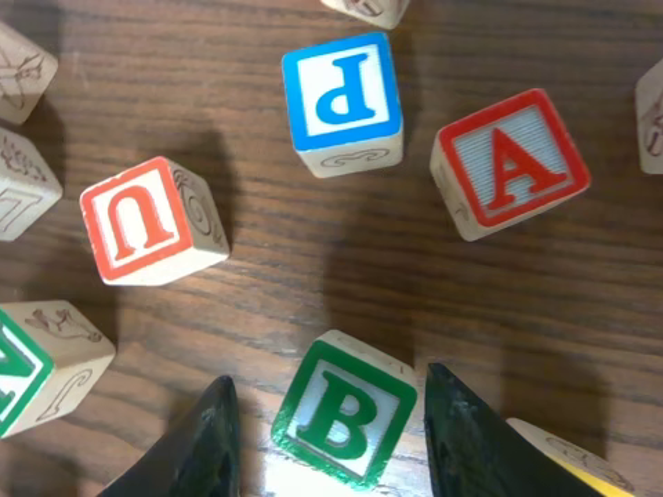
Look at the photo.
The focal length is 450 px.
From where the picture was taken, point [637, 396] is about 13.1 cm away.
In the real scene, point [7, 72] and point [8, 347] are separated by 9.8 cm, point to point.
distance from point [286, 383] to point [243, 376] is roughly 1.5 cm
From the viewpoint of this photo, point [496, 439] is 6.6 cm away.
As far as I can tell, point [8, 347] is 13.0 cm from the camera.
